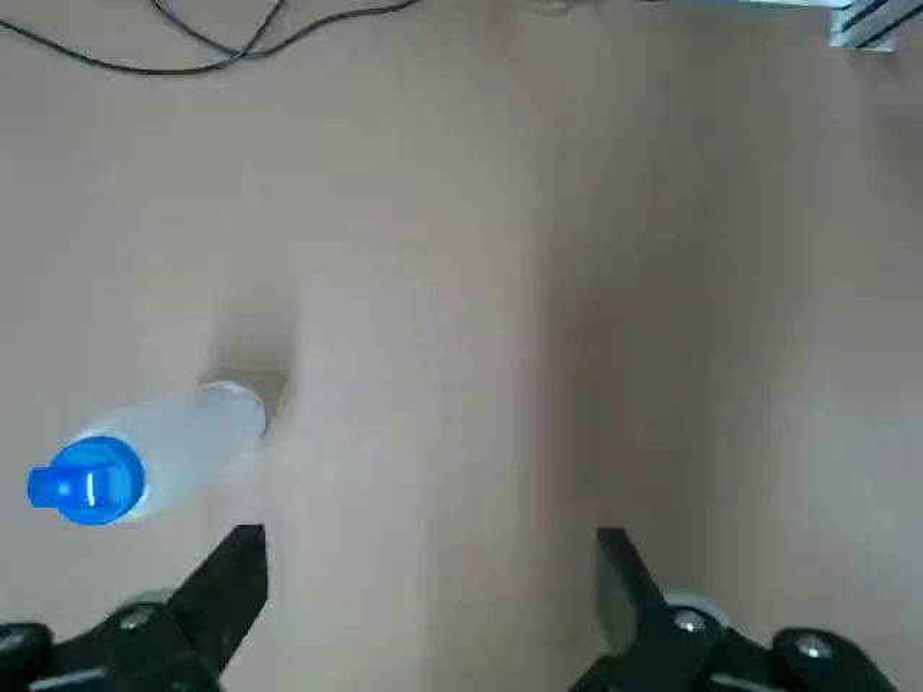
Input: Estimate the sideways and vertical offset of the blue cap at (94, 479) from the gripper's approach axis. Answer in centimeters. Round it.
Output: The in-plane displacement from the gripper axis to the blue cap at (94, 479) amounts to 26 cm to the left and 7 cm down.
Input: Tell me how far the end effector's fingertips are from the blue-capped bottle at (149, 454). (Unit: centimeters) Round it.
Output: Roughly 36 cm.
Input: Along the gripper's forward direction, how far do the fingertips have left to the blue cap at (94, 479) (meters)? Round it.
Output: Estimated 0.22 m.
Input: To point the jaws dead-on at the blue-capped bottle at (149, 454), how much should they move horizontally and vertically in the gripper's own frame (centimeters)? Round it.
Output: Move the gripper 24 cm to the left and 6 cm down.
